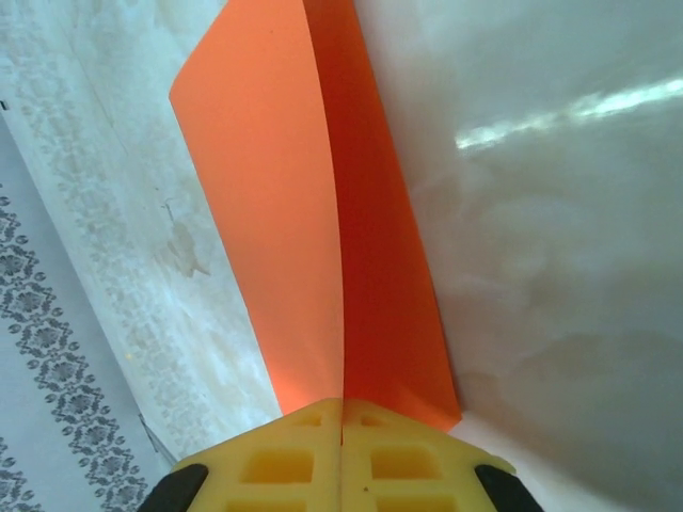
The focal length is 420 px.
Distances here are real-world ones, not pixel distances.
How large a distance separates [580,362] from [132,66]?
0.177 meters

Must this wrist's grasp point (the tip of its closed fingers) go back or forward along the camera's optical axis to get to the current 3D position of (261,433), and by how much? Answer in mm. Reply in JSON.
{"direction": "back", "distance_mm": 20}

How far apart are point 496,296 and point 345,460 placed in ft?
0.126

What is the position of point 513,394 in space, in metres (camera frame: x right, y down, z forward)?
(0.033, 0.026, 0.081)

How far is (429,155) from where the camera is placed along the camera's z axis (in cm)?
7.5

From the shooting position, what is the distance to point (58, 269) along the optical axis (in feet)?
2.018

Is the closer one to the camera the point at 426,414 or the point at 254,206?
the point at 426,414

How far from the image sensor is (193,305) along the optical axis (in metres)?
0.217

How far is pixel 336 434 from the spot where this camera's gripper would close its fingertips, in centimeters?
2.2

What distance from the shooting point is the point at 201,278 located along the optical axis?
0.192 metres

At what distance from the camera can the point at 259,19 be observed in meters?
0.089

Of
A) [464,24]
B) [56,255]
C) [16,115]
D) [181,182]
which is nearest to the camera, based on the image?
[464,24]

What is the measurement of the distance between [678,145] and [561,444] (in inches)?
2.17

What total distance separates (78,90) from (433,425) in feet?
0.827

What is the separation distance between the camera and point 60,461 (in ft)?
2.056

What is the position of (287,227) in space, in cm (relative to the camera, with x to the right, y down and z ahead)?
(-1.4, -0.9, 11.0)

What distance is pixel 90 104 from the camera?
0.222m

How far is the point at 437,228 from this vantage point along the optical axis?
8.0 centimetres

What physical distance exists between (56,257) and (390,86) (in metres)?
0.688

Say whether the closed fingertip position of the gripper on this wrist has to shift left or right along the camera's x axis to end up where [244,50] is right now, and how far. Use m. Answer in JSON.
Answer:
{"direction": "left", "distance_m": 0.023}

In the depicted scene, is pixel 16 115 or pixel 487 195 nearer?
pixel 487 195

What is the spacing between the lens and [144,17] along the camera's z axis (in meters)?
0.138

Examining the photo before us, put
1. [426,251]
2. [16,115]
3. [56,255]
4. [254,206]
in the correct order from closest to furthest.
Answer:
[426,251]
[254,206]
[16,115]
[56,255]

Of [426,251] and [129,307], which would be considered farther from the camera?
[129,307]

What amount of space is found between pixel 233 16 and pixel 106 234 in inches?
10.70

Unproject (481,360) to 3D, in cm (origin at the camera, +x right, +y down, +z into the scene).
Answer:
(2.8, 2.0, 8.4)

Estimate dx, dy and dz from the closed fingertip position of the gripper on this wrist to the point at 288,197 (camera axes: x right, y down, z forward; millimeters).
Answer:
(-14, -51, 11)
